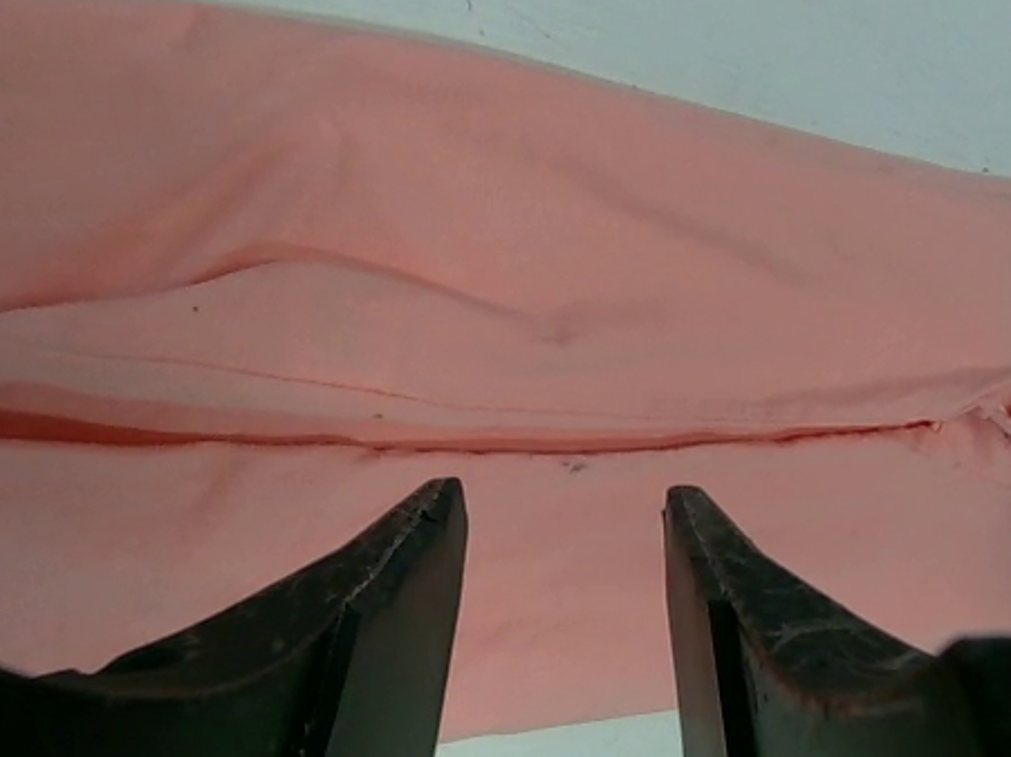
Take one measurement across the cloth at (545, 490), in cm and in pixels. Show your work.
Physical size ≈ 21.6 cm
Edge pixels: (508, 729), (609, 85)
Size in the image = √((609 - 508)² + (729 - 85)²) = 652 px
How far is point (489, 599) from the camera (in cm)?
28.5
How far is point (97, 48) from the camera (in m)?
0.21
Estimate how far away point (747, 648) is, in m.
0.08
